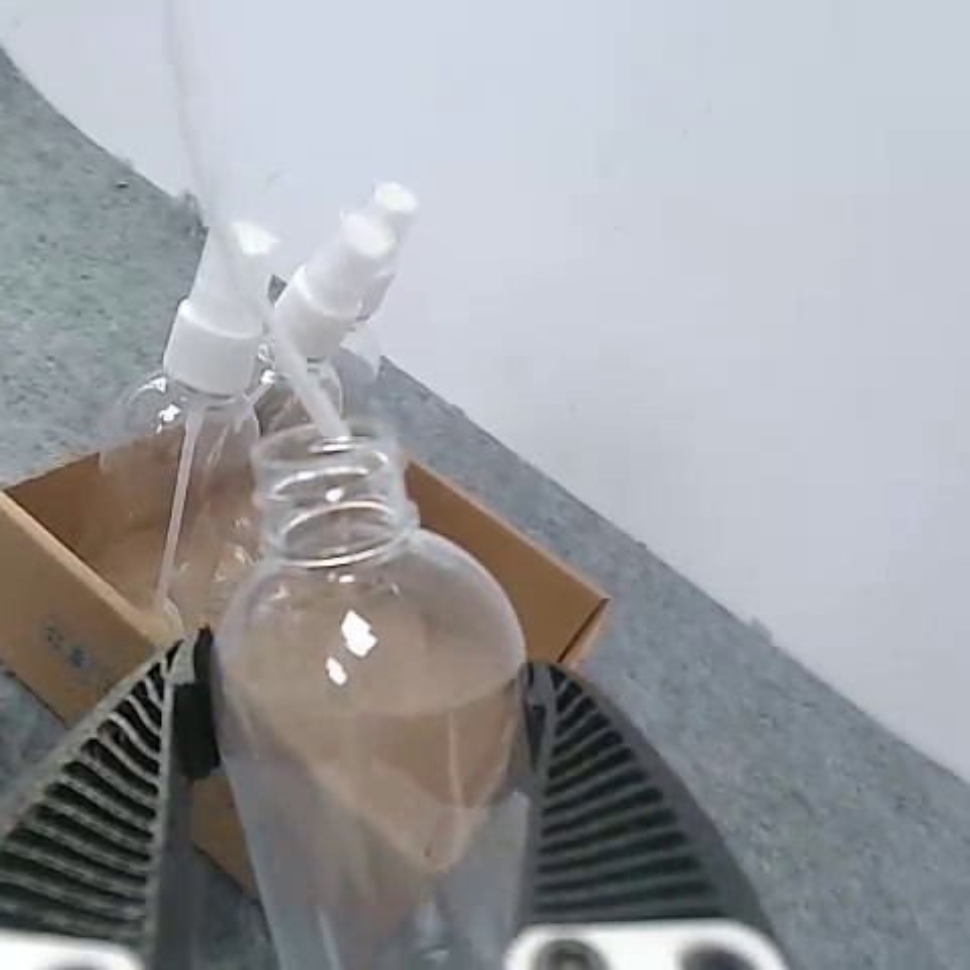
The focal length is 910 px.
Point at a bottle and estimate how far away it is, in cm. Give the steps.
Pixel: (368, 645)
Edge pixels: (217, 694), (518, 694)
Apparent size = 518 - 217 = 301 px
Actual size ≈ 3.9 cm
Distance from the camera = focal length · actual size / apparent size = 910 · 3.9 / 301 = 11.8 cm
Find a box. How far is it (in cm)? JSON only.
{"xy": [41, 611], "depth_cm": 25.2}
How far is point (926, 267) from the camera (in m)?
0.38
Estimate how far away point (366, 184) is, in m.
0.51
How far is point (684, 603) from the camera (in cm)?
45.7
